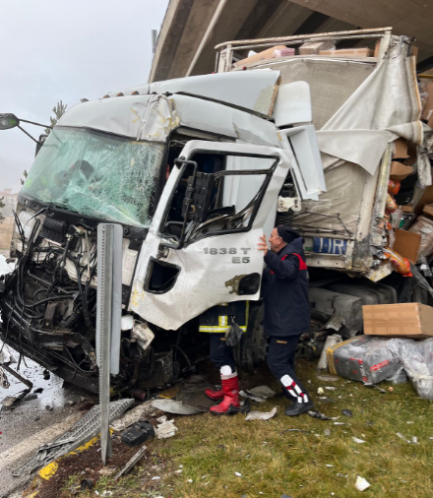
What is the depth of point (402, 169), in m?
4.773
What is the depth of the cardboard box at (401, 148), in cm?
480.1
